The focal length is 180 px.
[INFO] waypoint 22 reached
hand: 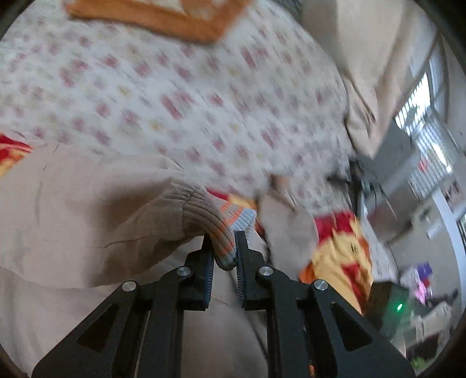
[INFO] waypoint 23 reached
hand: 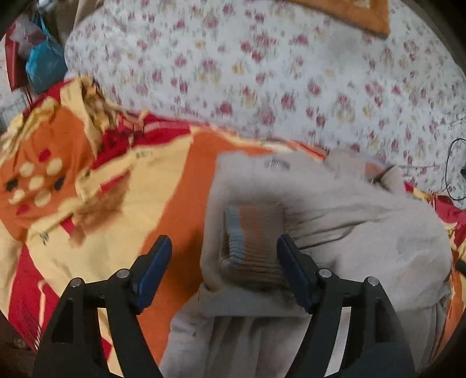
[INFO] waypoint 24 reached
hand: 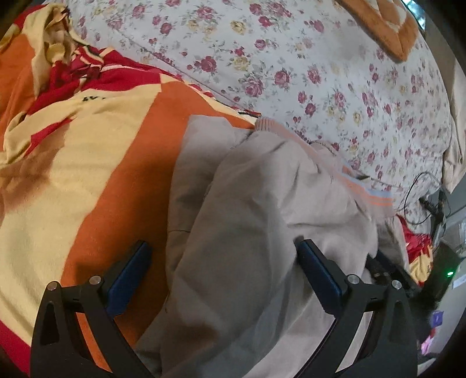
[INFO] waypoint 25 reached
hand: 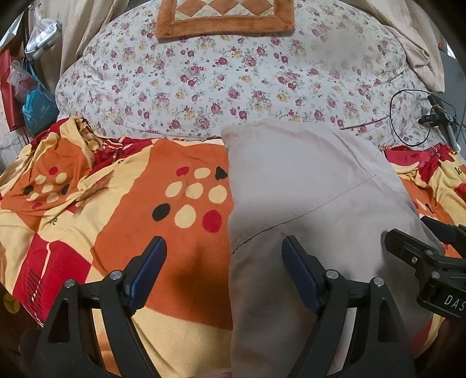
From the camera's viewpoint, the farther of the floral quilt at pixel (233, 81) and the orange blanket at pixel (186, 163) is the floral quilt.
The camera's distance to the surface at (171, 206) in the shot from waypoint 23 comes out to 19.8 cm.
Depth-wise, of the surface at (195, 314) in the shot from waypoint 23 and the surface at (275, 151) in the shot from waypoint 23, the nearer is the surface at (195, 314) in the shot from waypoint 23.
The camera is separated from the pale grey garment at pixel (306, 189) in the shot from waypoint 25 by 15.2 cm.
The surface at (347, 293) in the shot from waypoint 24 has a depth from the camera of 5.6 cm.
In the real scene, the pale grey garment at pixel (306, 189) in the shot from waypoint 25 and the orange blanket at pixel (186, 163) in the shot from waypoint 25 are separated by 24.7 cm, point to point.
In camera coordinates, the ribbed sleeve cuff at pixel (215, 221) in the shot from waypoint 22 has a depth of 10.0 cm.
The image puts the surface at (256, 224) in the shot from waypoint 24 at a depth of 7.9 cm.
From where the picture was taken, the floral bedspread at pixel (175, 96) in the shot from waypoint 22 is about 29.3 cm away.
